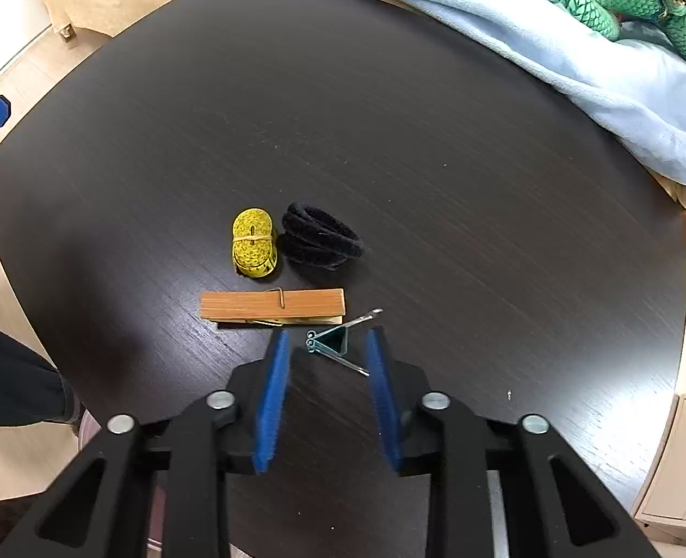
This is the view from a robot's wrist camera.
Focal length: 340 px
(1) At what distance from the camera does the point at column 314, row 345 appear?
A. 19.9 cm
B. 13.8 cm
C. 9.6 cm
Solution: B
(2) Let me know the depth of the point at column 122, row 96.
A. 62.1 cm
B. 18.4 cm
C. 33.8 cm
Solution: B
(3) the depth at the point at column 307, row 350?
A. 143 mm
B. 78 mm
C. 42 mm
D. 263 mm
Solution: A
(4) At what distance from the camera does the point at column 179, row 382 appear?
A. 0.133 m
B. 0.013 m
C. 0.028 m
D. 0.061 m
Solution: A
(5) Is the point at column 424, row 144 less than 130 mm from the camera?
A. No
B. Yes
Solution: A
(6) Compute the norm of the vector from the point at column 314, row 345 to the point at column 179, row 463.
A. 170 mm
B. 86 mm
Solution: B
